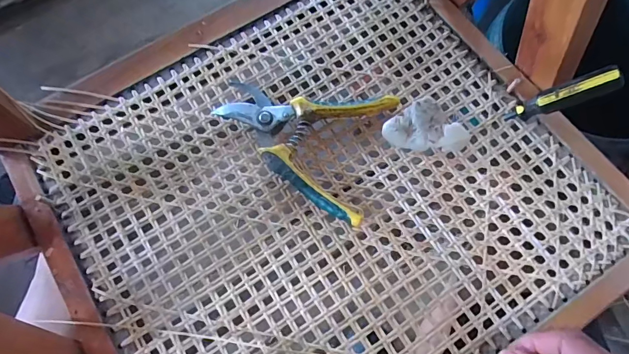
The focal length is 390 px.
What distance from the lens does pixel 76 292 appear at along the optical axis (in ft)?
1.163

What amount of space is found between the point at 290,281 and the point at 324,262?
0.036 meters

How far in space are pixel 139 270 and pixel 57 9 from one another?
91.4 centimetres

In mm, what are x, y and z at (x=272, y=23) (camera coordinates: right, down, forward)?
(-49, -176, 445)

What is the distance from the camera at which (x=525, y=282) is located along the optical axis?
351mm

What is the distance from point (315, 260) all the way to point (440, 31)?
0.951 feet

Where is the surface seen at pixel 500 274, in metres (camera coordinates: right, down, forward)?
(0.170, 0.088, 0.354)

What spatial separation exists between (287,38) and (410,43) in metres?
0.138

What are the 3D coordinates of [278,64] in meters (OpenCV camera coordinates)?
(-0.039, -0.124, 0.428)

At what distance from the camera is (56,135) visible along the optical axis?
1.310 feet

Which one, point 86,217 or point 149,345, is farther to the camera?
point 86,217

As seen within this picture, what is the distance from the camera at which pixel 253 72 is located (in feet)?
1.393

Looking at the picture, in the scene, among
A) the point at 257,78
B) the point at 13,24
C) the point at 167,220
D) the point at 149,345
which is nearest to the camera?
the point at 149,345

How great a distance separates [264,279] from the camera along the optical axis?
0.358 meters

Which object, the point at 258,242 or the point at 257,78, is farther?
the point at 257,78

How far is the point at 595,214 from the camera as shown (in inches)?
14.50

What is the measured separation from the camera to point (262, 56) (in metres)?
0.431

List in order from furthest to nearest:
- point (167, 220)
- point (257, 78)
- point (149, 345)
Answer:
point (257, 78), point (167, 220), point (149, 345)

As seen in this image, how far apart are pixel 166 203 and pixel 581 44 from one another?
1.394 ft

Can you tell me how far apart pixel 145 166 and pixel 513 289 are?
369 mm

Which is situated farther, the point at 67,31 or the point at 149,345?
the point at 67,31

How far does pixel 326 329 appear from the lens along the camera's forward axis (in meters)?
0.344

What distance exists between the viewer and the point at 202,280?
358mm
